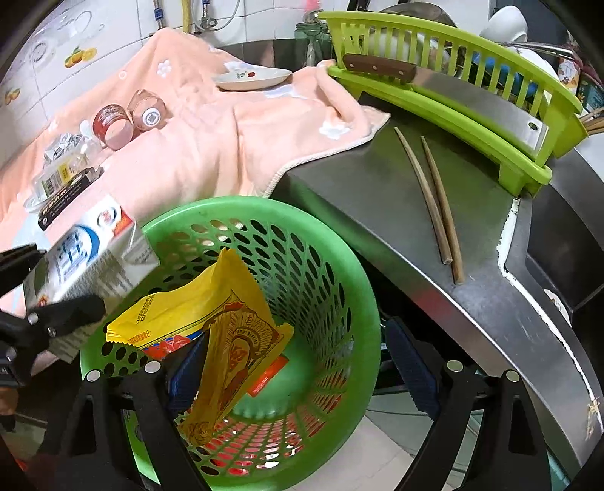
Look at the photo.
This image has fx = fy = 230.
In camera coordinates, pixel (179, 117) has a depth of 11.8 inches.
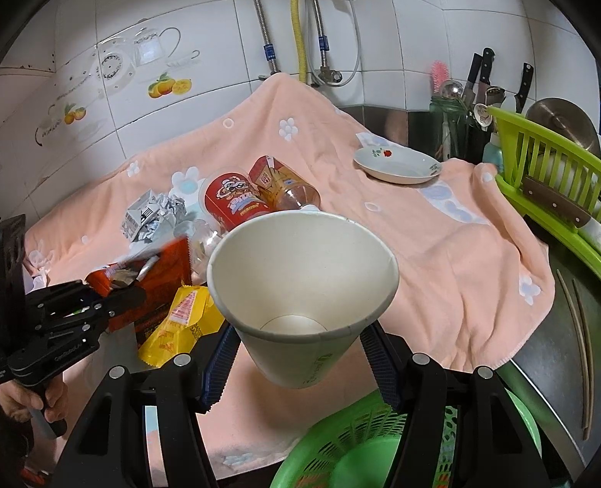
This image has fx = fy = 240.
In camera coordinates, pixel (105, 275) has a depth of 5.8 inches.
